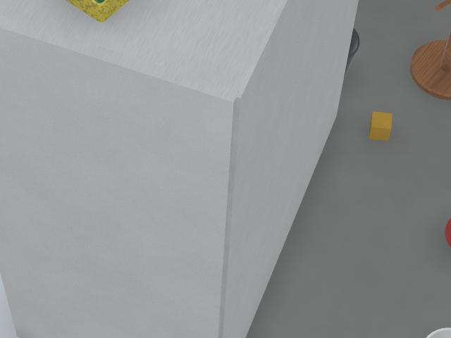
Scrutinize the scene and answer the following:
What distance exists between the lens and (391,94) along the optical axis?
173.1 cm

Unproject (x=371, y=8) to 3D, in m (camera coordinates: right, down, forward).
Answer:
(0.238, -0.262, 1.834)

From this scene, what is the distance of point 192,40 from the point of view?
0.949m

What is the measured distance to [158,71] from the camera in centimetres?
92.8

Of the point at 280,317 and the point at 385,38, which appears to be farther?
the point at 385,38

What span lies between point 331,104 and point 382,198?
6.21 inches

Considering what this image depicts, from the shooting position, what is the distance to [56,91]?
994mm

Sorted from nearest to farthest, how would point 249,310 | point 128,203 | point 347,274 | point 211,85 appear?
1. point 211,85
2. point 128,203
3. point 249,310
4. point 347,274

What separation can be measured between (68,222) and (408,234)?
1.938ft

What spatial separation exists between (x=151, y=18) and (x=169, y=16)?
15 millimetres

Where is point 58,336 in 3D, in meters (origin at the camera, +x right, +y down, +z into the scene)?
(-0.211, 0.213, 1.427)

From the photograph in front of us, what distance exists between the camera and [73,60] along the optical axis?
948 mm

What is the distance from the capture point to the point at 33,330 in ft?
4.727

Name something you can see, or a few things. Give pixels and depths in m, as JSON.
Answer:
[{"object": "cube", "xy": [380, 126], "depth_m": 1.659}]

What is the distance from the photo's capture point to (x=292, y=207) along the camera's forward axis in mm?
1531

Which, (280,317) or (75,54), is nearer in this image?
(75,54)

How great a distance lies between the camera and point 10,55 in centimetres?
97.6

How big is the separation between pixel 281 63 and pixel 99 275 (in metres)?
0.348
